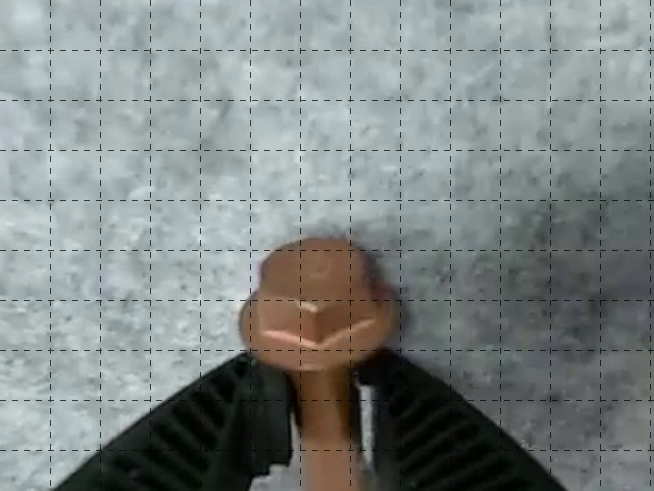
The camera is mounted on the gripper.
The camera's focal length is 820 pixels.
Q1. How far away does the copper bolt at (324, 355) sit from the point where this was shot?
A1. Maybe 10.5 centimeters.

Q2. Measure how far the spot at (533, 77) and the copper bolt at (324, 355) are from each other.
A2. The distance is about 4.3 centimeters.

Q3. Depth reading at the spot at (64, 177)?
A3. The spot at (64, 177) sits about 11.2 centimeters away.

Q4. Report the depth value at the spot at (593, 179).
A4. 10.8 centimeters or so.

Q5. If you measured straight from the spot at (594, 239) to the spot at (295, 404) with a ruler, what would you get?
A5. Looks like 4.8 centimeters.

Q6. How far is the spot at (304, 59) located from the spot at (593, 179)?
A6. That's roughly 4.1 centimeters.

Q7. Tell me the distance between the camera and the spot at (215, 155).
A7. Its depth is about 10.9 centimeters.

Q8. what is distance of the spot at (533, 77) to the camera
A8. Around 10.2 centimeters.

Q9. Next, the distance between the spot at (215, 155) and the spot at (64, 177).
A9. I'd say 2.1 centimeters.

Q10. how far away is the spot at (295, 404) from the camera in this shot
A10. Estimated at 11.8 centimeters.

